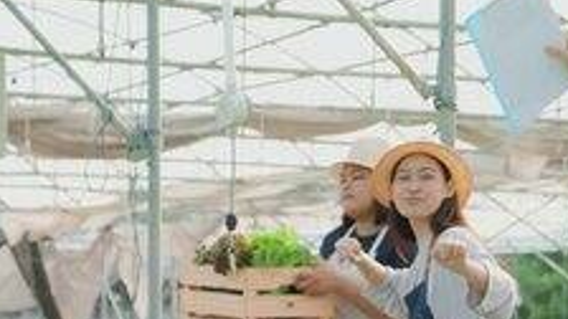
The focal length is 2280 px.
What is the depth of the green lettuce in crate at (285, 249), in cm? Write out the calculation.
Opposite edges: (245, 249), (315, 249)
Actual size ≈ 21.6 cm
Apparent size = 315 − 245 = 70 px
Depth = focal length × actual size ÷ apparent size = 2280 × 21.6 ÷ 70 = 703.5 cm
